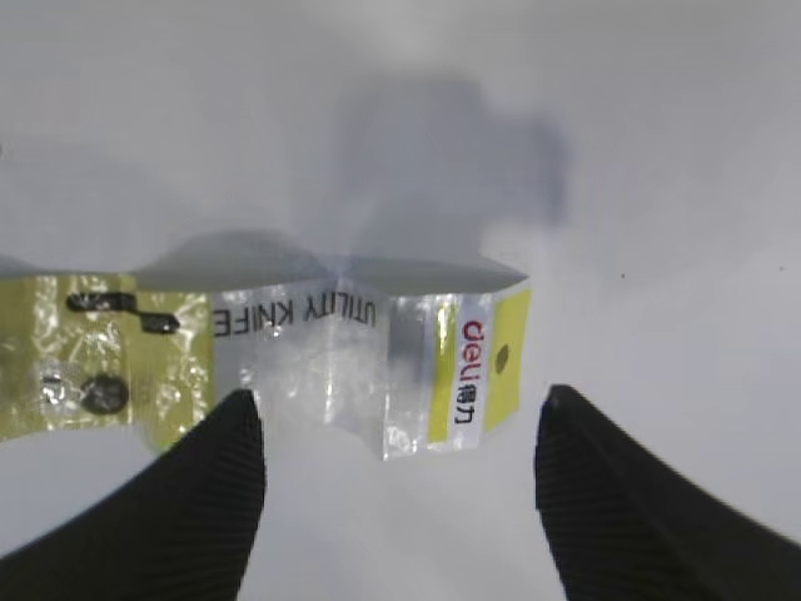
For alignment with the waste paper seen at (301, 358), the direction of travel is left.
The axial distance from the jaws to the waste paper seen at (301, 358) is 29 millimeters.
